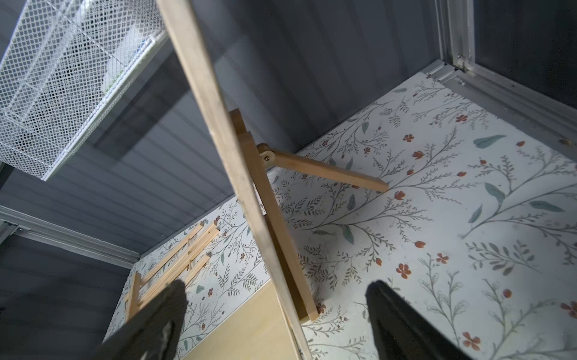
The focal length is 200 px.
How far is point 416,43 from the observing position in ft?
1.296

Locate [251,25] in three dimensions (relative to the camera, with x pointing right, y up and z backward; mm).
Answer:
(-49, 250, -356)

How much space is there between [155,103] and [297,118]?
31.4 centimetres

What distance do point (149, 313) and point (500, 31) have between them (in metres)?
0.516

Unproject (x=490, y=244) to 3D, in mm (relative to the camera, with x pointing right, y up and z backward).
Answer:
(239, -71, -228)

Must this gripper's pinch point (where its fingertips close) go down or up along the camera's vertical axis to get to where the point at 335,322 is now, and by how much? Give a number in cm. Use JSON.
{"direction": "down", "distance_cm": 13.9}

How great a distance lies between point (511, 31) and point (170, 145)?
2.161 feet

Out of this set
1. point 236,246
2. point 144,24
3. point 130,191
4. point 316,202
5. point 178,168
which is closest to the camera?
point 144,24

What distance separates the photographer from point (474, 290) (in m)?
0.217

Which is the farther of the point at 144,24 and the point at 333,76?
the point at 333,76

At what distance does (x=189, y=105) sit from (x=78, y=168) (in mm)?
366

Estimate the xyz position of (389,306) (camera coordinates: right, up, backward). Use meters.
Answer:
(0.044, -0.049, -0.081)

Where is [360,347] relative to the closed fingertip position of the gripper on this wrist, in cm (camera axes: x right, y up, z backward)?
(10.0, -14.7, -15.5)

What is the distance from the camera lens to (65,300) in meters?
0.647

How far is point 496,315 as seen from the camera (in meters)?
0.200

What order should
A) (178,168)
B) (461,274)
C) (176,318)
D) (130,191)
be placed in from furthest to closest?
(130,191)
(178,168)
(461,274)
(176,318)

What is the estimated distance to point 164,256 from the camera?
2.214 feet

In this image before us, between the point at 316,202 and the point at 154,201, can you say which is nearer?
the point at 316,202

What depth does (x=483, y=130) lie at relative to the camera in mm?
290

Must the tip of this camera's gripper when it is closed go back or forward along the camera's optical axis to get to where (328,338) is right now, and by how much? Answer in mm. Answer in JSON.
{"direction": "forward", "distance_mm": 180}

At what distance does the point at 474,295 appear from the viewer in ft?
0.705

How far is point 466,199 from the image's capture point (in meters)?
0.262

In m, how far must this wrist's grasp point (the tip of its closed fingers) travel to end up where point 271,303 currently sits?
0.294

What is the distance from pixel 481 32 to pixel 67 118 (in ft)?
2.295

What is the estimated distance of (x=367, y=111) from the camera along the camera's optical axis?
457 millimetres

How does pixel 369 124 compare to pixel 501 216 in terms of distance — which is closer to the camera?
pixel 501 216

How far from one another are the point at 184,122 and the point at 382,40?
44.4 centimetres
